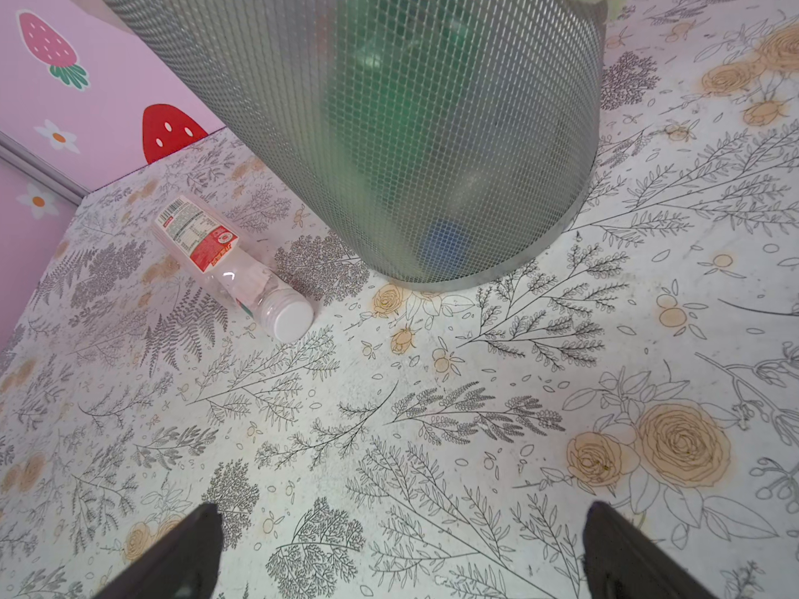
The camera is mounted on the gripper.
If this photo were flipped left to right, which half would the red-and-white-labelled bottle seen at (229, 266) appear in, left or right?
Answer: right
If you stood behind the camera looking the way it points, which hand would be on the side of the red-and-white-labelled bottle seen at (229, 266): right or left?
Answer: left
